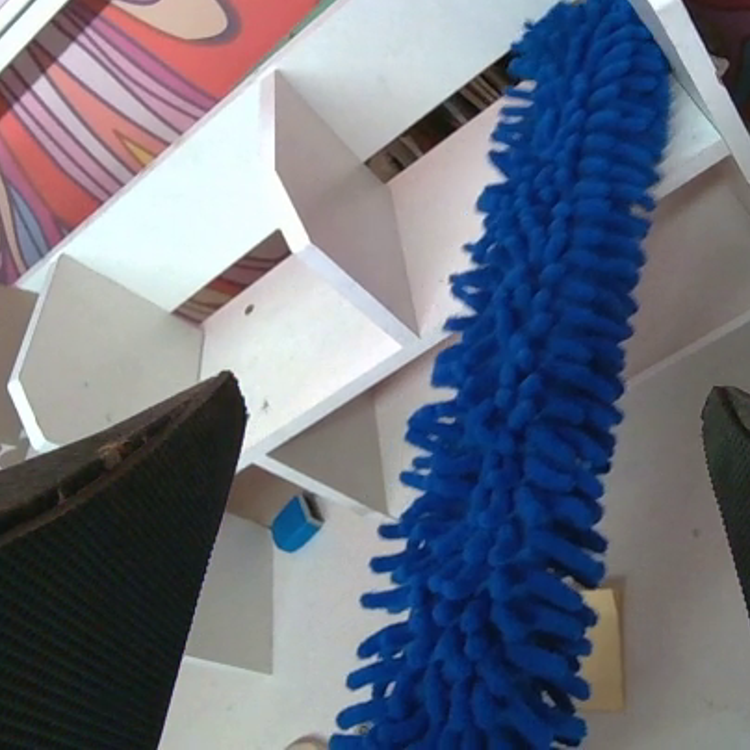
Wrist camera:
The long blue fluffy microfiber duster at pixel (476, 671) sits 13 cm from the gripper's fingertips.
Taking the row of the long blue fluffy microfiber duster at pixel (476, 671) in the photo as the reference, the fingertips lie above it.
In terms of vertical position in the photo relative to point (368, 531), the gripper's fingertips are further up.
